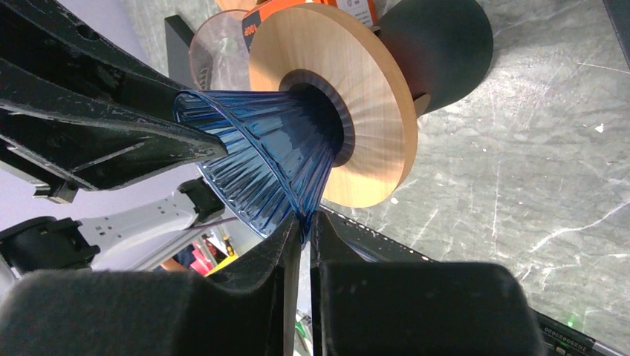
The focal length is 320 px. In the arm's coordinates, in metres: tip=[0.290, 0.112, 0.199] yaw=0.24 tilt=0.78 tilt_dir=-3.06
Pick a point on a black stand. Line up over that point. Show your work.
Black stand: at (438, 44)
Going straight down, the gripper lands at: (370, 168)
Error right in the image ≈ -0.020 m (measured in the arm's xy plane; from this camera angle, the point appears right of the landing spot)
Error up in the image ≈ 0.037 m
Image right, in the arm's axes = (cos(yaw), sin(yaw)) = (cos(0.24), sin(0.24)) = (0.971, 0.238)
Image up, in the arm's axes = (-sin(yaw), cos(yaw)) = (-0.238, 0.971)
Move = error right × image right + error up × image up = -0.020 × (0.971, 0.238) + 0.037 × (-0.238, 0.971) = (-0.028, 0.031) m
New position = tip + move = (0.290, 0.112) + (-0.028, 0.031) = (0.262, 0.143) m
Length of the move = √((-0.028)² + 0.031²) = 0.042 m
Lined up already (within 0.02 m)? 0.042 ≥ 0.02, so no
